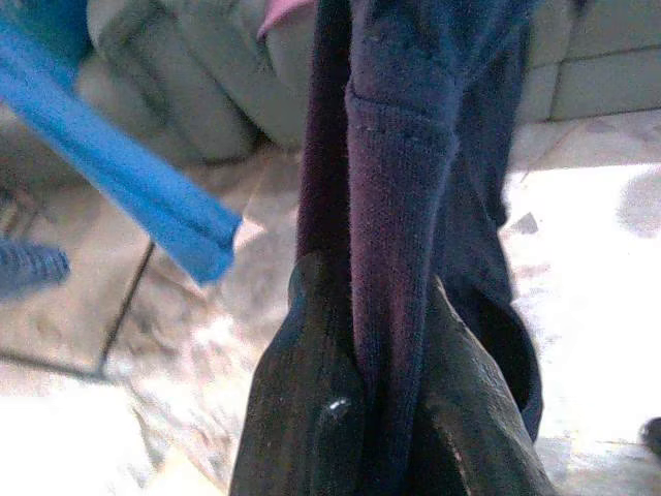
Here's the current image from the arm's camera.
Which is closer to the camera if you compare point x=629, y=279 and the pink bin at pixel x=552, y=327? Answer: No pink bin visible
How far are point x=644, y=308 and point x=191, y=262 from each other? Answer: 80.2 centimetres
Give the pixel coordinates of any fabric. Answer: x=398, y=206
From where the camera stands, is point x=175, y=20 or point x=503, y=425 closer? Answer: Point x=503, y=425
